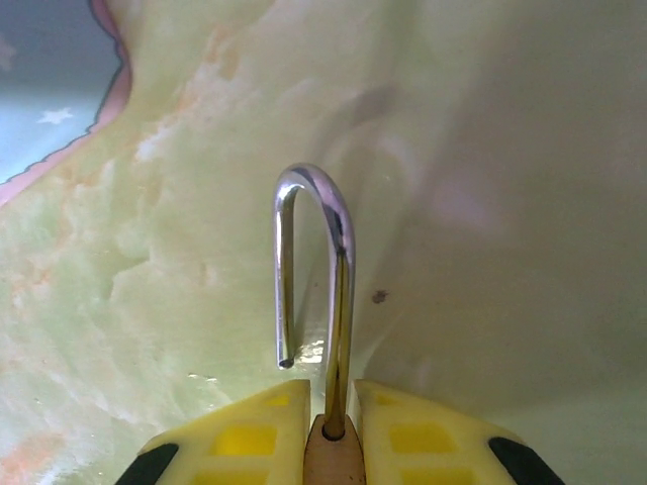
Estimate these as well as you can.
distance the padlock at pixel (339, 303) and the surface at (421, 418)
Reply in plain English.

Close to 2.5 centimeters.

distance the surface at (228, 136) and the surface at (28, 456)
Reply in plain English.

Close to 19.5 centimeters.

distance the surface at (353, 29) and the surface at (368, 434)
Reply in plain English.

Close to 7.1 centimeters.

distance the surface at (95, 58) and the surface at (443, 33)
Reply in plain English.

Close to 7.9 centimeters.

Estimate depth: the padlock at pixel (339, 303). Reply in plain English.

I'd say 7.3 centimeters.

